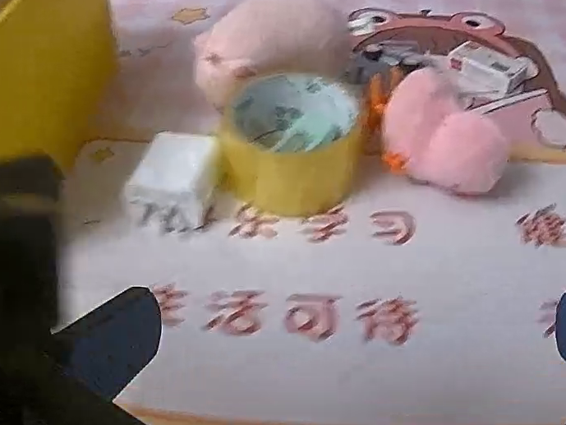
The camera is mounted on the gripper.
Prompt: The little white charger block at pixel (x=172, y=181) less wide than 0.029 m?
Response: no

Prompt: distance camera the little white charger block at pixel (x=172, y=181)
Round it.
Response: 31 cm

